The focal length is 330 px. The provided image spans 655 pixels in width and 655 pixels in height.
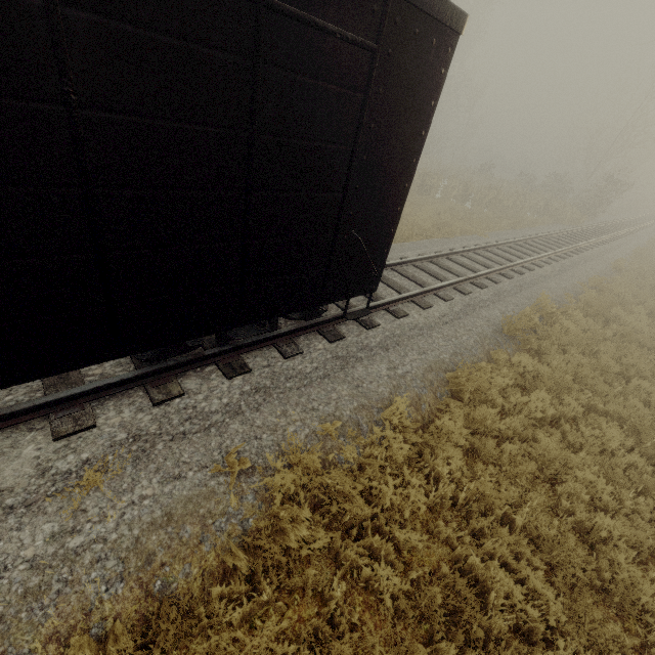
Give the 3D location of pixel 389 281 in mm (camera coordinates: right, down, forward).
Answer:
(1694, -1246, 8961)

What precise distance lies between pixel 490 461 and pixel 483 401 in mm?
1532

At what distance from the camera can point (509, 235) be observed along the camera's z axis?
1725 centimetres

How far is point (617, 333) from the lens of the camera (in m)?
10.4

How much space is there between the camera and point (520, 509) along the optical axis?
4.65 metres

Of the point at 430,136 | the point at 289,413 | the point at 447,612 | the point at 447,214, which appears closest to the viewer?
the point at 447,612

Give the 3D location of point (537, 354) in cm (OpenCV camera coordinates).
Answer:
(563, 73, 877)

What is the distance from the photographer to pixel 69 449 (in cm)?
364

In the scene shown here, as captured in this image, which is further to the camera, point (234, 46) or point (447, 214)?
point (447, 214)

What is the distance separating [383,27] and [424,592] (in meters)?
5.90

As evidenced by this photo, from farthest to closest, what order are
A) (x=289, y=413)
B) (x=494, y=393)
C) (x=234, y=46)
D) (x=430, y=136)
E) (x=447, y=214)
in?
(x=430, y=136), (x=447, y=214), (x=494, y=393), (x=289, y=413), (x=234, y=46)

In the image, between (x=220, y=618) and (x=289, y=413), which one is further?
(x=289, y=413)

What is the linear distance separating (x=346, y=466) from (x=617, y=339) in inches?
393

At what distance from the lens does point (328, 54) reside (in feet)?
9.92

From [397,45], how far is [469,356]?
19.0ft

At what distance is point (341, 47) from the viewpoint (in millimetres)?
3066

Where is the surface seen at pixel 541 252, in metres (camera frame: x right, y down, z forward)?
(9.94, -3.49, 15.19)

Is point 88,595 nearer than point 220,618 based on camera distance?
Yes

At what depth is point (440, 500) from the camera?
182 inches

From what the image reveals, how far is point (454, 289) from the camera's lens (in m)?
9.59

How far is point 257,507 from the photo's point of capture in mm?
3871

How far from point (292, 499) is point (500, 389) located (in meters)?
4.96

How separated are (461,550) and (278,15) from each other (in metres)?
5.78
